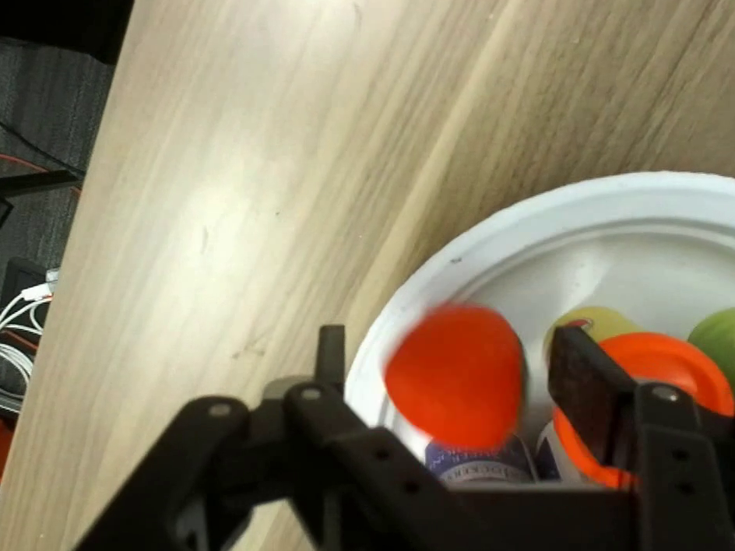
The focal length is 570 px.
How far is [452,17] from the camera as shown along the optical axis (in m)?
0.202

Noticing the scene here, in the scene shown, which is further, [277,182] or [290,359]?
[290,359]

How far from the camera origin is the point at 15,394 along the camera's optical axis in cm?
148.4

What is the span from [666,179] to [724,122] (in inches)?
1.49

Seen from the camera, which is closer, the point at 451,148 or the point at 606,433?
the point at 606,433

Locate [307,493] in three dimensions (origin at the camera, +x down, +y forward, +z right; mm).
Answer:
(45, 117, -12)

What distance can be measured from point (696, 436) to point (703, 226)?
11.9 cm

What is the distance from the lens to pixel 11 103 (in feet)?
4.229

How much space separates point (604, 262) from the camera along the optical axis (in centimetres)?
21.8

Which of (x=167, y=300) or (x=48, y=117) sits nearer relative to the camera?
(x=167, y=300)

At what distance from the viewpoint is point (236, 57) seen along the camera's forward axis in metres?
0.211

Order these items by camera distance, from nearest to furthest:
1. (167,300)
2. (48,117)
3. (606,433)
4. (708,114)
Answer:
(606,433)
(708,114)
(167,300)
(48,117)

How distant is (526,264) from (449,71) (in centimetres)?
7.5

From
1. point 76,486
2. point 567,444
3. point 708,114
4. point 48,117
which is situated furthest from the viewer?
point 48,117

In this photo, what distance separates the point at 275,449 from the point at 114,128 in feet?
0.540

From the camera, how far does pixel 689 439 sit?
101mm

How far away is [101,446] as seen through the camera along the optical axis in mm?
262

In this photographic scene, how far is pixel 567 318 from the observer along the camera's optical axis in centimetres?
22.3

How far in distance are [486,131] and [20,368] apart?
1604mm

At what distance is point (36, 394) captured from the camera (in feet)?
0.846

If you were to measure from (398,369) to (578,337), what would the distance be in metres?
0.064

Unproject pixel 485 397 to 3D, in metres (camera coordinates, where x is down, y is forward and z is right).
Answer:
(0.039, 0.184, 0.038)

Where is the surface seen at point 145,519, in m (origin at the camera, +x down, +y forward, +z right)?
(0.037, 0.085, -0.034)
